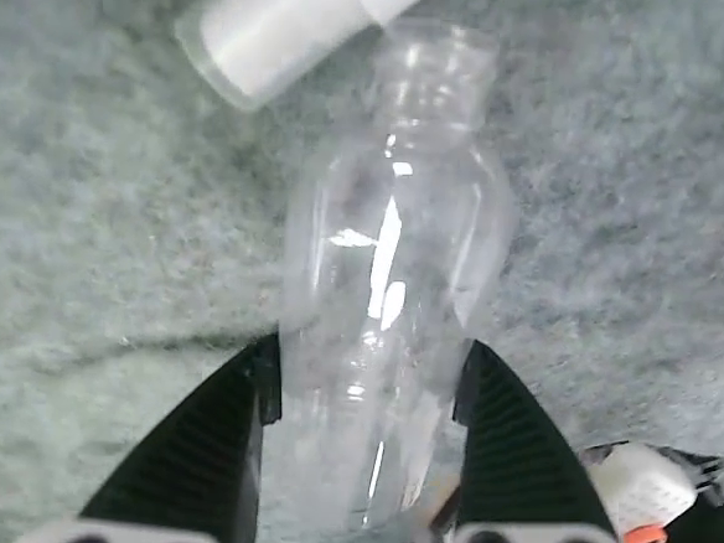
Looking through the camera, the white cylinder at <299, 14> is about 9.0 cm away.
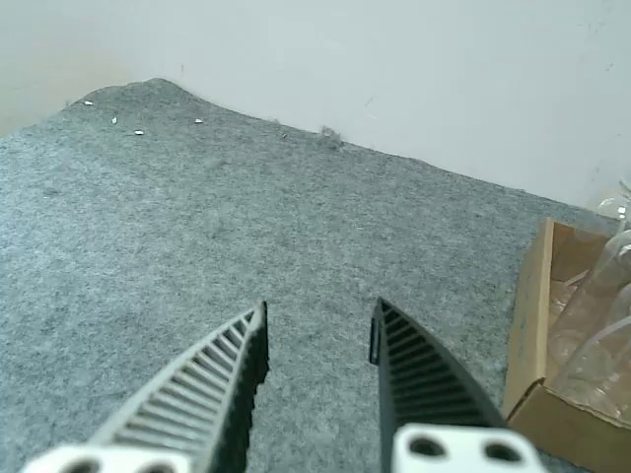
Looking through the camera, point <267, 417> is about 25.3 cm away.
